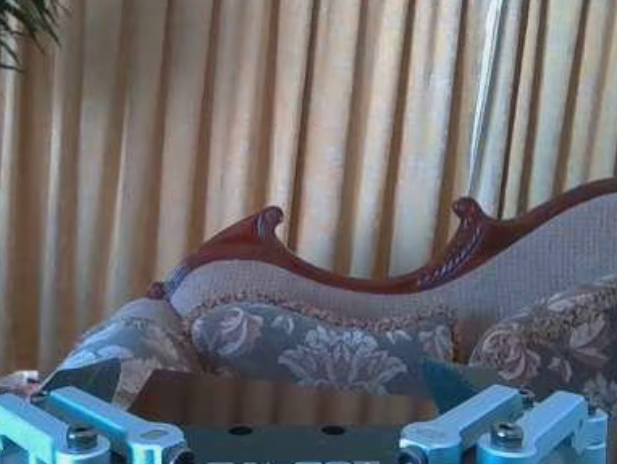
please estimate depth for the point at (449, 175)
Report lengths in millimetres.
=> 2394
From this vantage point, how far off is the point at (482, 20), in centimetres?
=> 233.8
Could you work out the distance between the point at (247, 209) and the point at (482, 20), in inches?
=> 42.6
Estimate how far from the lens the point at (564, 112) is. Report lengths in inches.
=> 95.6
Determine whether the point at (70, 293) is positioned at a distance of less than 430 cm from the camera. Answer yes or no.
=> Yes
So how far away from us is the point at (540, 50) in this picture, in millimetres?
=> 2389
